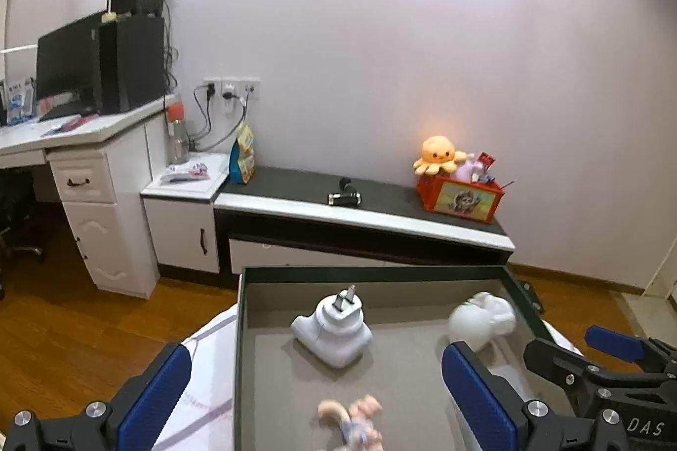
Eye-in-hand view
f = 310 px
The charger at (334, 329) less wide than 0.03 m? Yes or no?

no

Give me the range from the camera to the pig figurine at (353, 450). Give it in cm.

I'd say 16 cm.

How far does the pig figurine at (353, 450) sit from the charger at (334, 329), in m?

Somewhere around 0.10 m.

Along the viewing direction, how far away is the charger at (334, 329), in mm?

233 mm from the camera.

